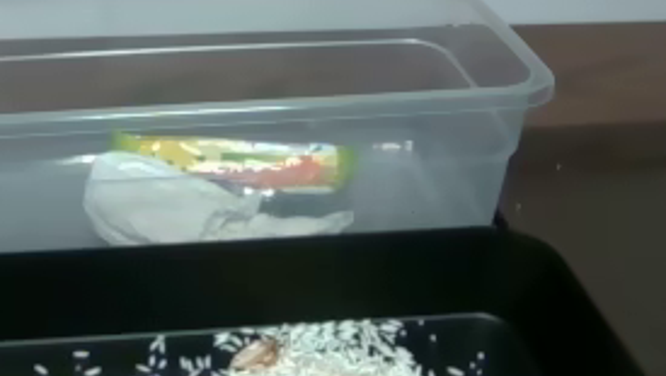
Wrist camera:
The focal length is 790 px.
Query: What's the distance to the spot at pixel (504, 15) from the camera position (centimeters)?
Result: About 62.3 centimeters.
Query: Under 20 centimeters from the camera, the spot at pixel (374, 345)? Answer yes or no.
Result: no
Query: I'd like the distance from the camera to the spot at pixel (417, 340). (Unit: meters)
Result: Roughly 0.341 meters from the viewpoint.
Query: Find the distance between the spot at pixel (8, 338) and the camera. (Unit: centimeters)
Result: About 31.5 centimeters.
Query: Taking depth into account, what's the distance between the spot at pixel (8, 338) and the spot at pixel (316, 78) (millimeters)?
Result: Straight line: 188 millimeters.
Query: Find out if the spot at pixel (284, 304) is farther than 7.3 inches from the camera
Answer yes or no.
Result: yes
